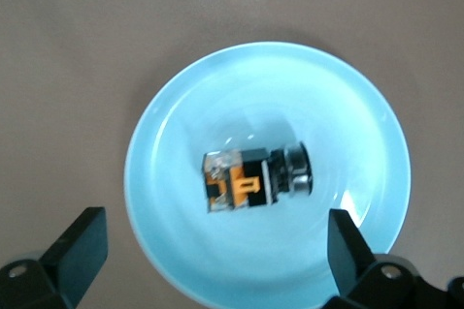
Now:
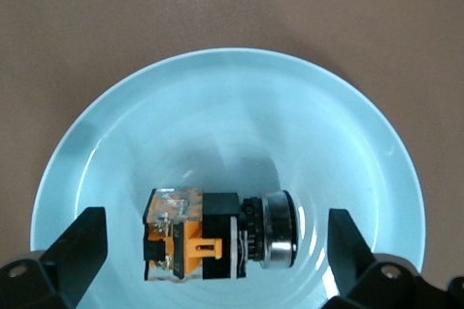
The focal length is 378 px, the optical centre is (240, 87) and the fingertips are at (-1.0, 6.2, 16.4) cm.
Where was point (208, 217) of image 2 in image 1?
[246, 163]
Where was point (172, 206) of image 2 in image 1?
[220, 161]
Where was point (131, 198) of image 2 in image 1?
[190, 161]
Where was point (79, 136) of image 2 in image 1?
[147, 123]
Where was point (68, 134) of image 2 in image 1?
[140, 123]
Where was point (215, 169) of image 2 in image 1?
[248, 133]
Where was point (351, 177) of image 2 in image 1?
[350, 128]
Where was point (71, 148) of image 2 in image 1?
[143, 133]
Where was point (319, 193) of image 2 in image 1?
[326, 141]
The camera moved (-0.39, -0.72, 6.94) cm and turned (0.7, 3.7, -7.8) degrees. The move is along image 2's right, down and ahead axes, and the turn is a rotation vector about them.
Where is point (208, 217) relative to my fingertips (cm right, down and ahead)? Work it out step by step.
In image 1: (246, 163)
Lens distortion: small
Corrected for the turn = (246, 163) rotated by (-0.7, -3.7, 7.8) degrees = (211, 166)
Shift in y = 166 − 217 = -51 px
Pixels from centre = 166 − 87 = 79 px
Depth = (focal length × move down − pixels from centre × move ahead) ÷ shift = (378 × (-0.72) − 79 × 6.94) ÷ (-51) = (-272.16 − 548.26) ÷ (-51) = -820.42 ÷ (-51) = 16.1 cm
Right of the camera = (x − centre x) × depth ÷ focal length = (208 − 240) × 16.1 ÷ 378 = -1.4 cm
Down from the camera = (y − centre y) × depth ÷ focal length = (217 − 87) × 16.1 ÷ 378 = 5.5 cm
From the fingertips = (right, down, depth) − fingertips = (-1.4, 5.5, 16.1) − (-1.0, 6.2, 16.4) = (-0.4, -0.7, -0.3) cm
Between the fingers? yes
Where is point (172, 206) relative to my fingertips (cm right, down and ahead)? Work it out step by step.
In image 1: (220, 161)
Lens distortion: small
Corrected for the turn = (220, 161) rotated by (-0.7, -3.7, 7.8) degrees = (185, 161)
Shift in y = 161 − 206 = -45 px
Pixels from centre = 161 − 87 = 74 px
Depth = (focal length × move down − pixels from centre × move ahead) ÷ shift = (378 × (-0.72) − 74 × 6.94) ÷ (-45) = (-272.16 − 513.56) ÷ (-45) = -785.72 ÷ (-45) = 17.5 cm
Right of the camera = (x − centre x) × depth ÷ focal length = (172 − 240) × 17.5 ÷ 378 = -3.1 cm
Down from the camera = (y − centre y) × depth ÷ focal length = (206 − 87) × 17.5 ÷ 378 = 5.5 cm
From the fingertips = (right, down, depth) − fingertips = (-3.1, 5.5, 17.5) − (-1.0, 6.2, 16.4) = (-2.1, -0.7, 1.1) cm
Between the fingers? maybe
